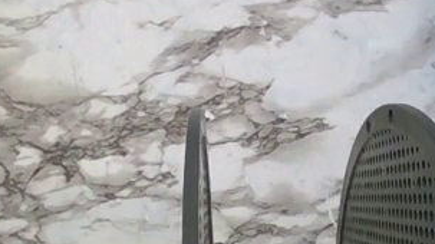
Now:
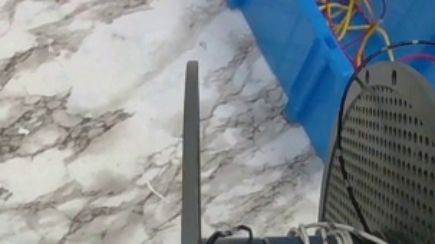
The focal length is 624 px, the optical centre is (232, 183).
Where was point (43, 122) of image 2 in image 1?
[232, 111]
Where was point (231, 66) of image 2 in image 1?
out of view
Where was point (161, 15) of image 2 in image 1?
[395, 20]
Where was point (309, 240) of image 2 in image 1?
moved
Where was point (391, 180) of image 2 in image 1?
moved
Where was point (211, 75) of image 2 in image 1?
out of view
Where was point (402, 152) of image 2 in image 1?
moved
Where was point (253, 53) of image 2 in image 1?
out of view
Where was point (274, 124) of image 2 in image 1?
out of view
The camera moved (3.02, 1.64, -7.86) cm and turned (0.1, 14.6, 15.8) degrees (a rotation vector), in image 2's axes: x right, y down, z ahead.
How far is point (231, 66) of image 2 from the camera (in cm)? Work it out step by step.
Match in image 1: out of view, so can't triangulate
Depth ≈ 58.7 cm
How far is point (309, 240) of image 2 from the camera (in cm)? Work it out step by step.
Match in image 1: it moved, so can't triangulate
Depth ≈ 18.4 cm
